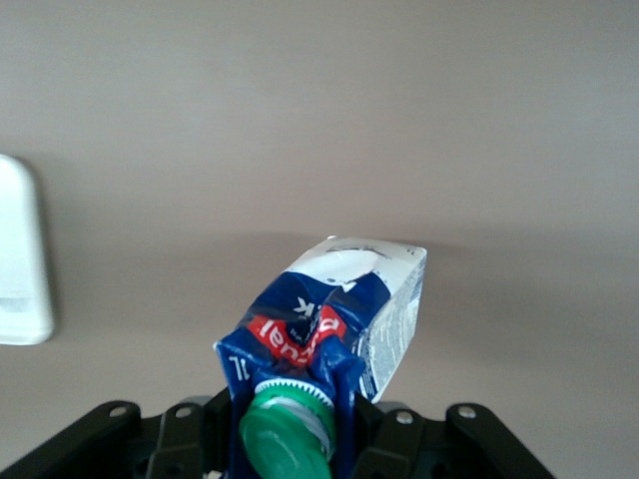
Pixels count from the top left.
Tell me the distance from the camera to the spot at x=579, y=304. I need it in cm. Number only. 38.4
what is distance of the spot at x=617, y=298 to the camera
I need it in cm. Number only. 37.9
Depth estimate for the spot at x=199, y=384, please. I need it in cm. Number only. 44.9
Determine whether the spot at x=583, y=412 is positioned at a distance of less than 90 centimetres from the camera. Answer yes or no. yes
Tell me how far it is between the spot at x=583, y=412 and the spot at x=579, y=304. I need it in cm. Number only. 12.4
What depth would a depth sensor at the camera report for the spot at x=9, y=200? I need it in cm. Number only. 41.8
